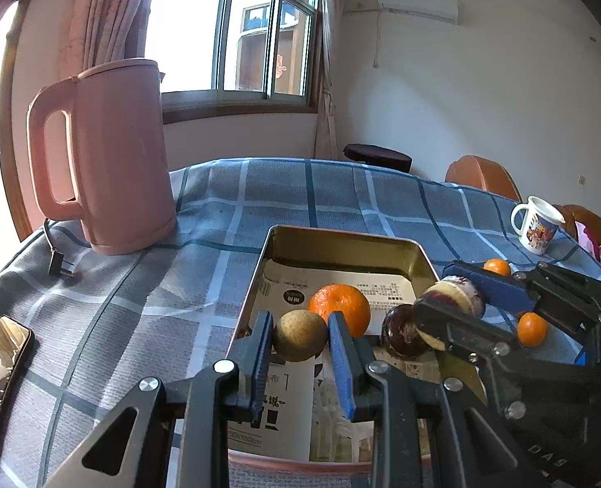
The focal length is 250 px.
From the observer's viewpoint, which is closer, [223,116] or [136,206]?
[136,206]

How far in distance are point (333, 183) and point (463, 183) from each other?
4.973 ft

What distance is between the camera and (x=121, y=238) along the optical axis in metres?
0.247

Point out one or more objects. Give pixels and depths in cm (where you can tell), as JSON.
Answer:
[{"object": "blue checked tablecloth", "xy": [172, 299], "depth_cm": 20.2}, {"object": "orange", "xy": [343, 307]}, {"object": "dark purple fruit", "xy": [402, 338], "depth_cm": 15.8}, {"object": "round brown-green fruit", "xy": [298, 336], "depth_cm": 10.5}, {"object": "gold metal tray", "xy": [339, 236], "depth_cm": 24.2}, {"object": "pink kettle", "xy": [111, 155], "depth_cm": 20.6}]

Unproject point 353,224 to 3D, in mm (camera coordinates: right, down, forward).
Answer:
(74, -28, 351)

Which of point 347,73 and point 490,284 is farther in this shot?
point 347,73

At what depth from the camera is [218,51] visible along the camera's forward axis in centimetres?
107.1

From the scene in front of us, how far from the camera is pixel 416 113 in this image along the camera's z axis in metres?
2.068

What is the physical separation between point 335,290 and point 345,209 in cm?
21.3

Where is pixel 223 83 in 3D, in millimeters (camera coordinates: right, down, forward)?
(-445, -942, 1211)

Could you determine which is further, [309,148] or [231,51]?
[309,148]

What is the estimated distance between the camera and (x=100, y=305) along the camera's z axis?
17.3cm

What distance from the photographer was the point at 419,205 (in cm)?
39.9

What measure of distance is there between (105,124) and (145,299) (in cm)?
19.1

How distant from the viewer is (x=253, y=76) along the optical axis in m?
1.476

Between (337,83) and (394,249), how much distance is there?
104.80 inches

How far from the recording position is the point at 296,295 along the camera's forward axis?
8.78 inches

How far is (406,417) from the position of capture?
5.2 cm
